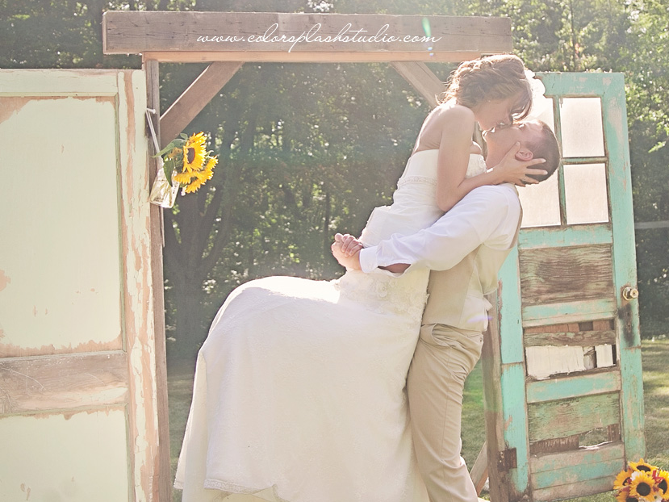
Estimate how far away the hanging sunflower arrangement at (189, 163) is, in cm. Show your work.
Endpoints: (176, 138), (198, 190)
True size ≈ 24.4 cm
Size in pixels = √((198 − 176)² + (190 − 138)²) = 56 px
Focal length ≈ 1050 px
Depth = focal length × true size ÷ size in pixels = 1050 × 24.4 ÷ 56 = 457.5 cm
